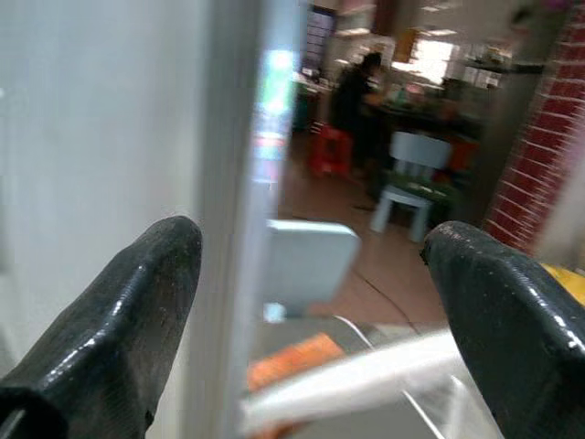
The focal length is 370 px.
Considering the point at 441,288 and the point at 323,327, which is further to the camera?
the point at 323,327

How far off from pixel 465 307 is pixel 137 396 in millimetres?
70

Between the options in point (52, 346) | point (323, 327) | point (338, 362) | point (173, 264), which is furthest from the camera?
point (323, 327)

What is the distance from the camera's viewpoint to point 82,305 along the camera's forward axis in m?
0.061

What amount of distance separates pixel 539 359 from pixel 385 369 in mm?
206

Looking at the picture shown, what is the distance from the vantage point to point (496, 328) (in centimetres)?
7.1

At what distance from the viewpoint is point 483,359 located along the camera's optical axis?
76 millimetres

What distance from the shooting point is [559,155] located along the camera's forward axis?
97.9cm

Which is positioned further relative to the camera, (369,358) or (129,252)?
(369,358)

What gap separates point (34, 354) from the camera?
56 mm

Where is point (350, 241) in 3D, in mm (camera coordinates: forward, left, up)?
(771, -125, -50)

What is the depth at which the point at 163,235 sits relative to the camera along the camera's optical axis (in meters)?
0.082

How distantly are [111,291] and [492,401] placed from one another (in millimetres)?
76

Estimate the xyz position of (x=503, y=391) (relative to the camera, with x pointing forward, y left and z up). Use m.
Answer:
(0.070, -0.041, -0.033)

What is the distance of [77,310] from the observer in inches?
2.38

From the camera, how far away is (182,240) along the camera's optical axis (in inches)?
3.38

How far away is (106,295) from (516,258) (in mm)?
77

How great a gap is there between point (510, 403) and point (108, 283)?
0.077m

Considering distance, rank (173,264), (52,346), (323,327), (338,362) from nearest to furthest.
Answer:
(52,346) < (173,264) < (338,362) < (323,327)

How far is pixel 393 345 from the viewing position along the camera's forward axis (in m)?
0.259

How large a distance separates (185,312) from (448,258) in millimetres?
66

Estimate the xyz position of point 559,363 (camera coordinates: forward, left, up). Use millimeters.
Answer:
(56, -42, -22)
